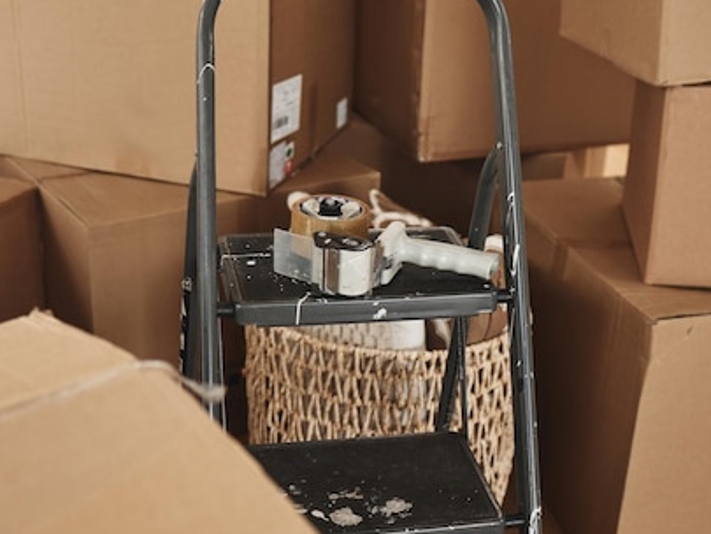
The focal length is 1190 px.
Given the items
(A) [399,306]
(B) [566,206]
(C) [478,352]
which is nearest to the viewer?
(A) [399,306]

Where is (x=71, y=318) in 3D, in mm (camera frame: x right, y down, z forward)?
(-493, 90, 2043)

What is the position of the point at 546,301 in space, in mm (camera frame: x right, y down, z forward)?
(326, 58, 2023)

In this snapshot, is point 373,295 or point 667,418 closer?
point 373,295

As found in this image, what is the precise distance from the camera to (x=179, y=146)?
1.97 m

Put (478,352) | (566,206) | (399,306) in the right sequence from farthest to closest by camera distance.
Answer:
(566,206), (478,352), (399,306)

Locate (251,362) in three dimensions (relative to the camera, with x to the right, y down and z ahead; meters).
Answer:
(-0.16, 0.15, 1.86)

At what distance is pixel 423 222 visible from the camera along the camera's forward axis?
1926 millimetres

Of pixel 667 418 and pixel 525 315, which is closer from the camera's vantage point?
pixel 525 315

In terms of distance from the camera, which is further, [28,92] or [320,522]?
[28,92]

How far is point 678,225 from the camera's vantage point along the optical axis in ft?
5.74

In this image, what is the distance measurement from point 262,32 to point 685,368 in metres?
0.82

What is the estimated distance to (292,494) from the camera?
4.45 feet

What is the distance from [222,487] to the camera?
712 millimetres

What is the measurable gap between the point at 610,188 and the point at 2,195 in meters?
1.07

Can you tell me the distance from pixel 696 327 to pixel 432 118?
0.65 meters

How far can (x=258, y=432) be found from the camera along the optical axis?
187cm

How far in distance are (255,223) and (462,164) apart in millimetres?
548

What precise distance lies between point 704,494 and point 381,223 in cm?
67

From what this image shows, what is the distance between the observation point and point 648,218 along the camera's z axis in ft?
5.84

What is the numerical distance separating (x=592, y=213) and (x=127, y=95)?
0.81 metres

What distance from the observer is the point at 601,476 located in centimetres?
190

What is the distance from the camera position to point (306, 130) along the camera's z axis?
2095mm
